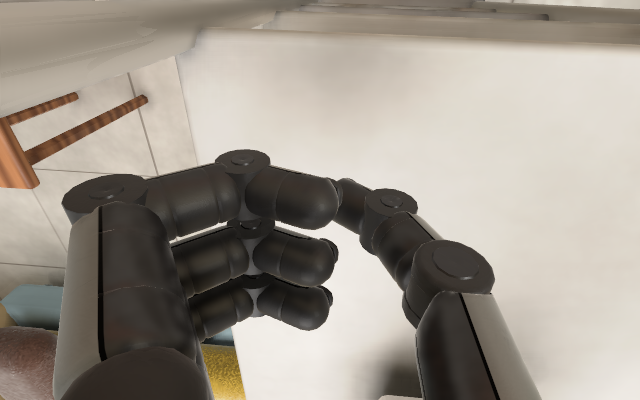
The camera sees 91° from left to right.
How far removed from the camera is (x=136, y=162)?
1269 millimetres

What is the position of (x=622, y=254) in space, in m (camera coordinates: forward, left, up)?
(0.211, -0.204, -0.037)

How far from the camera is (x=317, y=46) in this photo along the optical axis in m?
0.155

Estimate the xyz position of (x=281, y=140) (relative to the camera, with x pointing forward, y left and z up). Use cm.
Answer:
(18.4, 2.3, 3.5)

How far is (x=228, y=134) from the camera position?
18.4 centimetres

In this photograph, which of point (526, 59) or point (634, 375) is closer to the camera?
point (526, 59)

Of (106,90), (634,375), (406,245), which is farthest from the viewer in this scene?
(106,90)

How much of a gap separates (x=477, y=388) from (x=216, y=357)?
1.521 m

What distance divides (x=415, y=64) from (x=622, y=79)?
10.1 centimetres

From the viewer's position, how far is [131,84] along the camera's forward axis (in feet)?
3.595

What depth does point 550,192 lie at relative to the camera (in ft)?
0.621

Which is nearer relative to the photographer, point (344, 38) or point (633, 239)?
point (344, 38)

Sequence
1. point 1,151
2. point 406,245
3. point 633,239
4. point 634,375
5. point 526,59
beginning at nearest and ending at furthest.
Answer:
point 406,245, point 526,59, point 633,239, point 634,375, point 1,151

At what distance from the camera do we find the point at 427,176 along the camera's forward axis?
19.0 cm

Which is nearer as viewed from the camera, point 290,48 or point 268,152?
point 290,48

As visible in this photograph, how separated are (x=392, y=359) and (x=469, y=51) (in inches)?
10.56

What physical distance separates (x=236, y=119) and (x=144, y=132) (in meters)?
1.208

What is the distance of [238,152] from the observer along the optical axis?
3.75 inches

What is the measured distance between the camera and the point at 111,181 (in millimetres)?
77

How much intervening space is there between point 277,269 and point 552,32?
378 mm

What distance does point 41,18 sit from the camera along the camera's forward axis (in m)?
0.079

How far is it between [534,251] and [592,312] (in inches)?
3.46

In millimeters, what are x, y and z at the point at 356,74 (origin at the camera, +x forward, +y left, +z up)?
(161, -19, 64)
